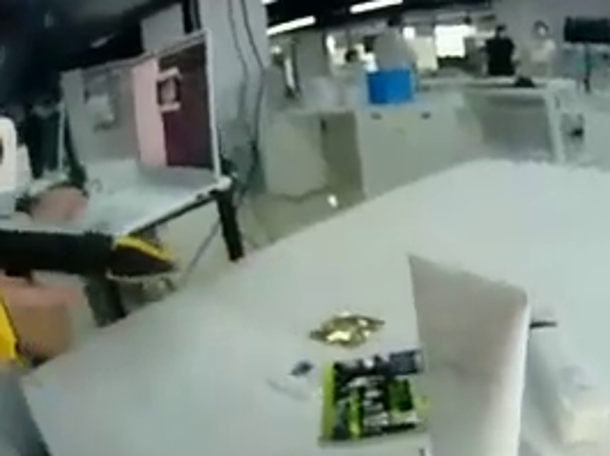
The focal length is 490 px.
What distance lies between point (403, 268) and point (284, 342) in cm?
21.5

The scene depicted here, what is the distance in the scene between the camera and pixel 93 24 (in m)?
0.855

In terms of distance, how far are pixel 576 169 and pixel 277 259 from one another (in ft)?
2.468

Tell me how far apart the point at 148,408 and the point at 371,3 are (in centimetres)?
552.3

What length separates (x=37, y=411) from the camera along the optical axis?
0.492 metres

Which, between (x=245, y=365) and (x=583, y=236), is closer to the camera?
(x=245, y=365)

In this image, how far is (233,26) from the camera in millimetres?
4576

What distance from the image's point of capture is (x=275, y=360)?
499mm

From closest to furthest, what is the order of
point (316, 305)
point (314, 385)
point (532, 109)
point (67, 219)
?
point (314, 385) < point (316, 305) < point (67, 219) < point (532, 109)

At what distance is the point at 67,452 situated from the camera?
41.1cm

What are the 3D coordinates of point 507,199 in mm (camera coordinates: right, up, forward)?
(386, 63, 886)

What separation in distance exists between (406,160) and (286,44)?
2.958 metres

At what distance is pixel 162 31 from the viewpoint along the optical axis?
4.319 m

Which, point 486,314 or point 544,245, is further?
point 544,245

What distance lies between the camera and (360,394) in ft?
1.347

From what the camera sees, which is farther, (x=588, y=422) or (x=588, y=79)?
(x=588, y=79)

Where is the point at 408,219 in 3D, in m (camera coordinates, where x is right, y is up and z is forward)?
(0.183, 0.015, 0.857)

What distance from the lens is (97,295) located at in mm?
1842

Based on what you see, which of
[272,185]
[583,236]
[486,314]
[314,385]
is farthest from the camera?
[272,185]

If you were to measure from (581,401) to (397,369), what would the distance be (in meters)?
0.182

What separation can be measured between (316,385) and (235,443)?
97 mm

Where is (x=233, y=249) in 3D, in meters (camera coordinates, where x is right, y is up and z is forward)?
(-0.146, -0.042, 0.994)

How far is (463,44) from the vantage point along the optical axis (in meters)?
5.051
